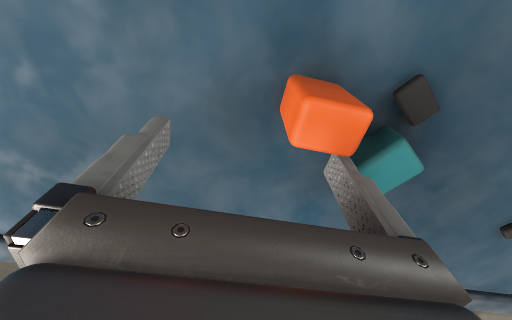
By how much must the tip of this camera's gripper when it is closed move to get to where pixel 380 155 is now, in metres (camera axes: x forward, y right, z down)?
(0.010, 0.094, 0.006)

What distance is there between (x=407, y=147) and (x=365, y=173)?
3.3 cm

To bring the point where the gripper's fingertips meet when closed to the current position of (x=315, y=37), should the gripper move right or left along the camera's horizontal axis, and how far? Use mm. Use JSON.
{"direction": "right", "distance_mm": 41}

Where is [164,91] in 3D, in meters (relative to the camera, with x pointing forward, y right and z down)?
(0.164, -0.068, -0.051)

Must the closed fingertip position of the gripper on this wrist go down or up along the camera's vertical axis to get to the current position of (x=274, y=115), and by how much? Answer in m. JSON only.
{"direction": "up", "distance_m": 0.026}

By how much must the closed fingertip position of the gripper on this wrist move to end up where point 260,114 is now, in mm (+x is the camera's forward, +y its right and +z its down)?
(22, 6, -27)

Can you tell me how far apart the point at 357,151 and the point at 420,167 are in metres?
0.046

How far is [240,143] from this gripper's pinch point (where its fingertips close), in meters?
0.037

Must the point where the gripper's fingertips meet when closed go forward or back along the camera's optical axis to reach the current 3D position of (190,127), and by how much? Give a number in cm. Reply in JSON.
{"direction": "forward", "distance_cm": 2.7}

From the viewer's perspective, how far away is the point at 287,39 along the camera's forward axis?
14.6 centimetres

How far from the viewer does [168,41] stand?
0.146 meters

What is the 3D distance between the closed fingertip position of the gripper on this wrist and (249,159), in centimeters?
4.5

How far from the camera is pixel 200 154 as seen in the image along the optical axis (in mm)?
193

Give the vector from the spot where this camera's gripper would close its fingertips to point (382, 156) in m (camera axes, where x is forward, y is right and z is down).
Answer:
(0.009, 0.095, 0.006)

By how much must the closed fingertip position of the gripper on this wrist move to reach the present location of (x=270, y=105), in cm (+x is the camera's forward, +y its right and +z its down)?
(1.8, 1.3, -3.3)

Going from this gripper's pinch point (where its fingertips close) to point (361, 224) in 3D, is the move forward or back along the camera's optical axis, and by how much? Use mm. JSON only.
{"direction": "back", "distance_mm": 42}

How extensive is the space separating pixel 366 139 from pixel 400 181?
0.137 feet

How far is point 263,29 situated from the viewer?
0.143m

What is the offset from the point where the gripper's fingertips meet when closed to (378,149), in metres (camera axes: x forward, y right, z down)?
(0.013, 0.094, 0.001)

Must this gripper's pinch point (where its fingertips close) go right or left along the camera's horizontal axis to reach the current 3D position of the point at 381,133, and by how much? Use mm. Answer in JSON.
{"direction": "right", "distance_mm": 101}
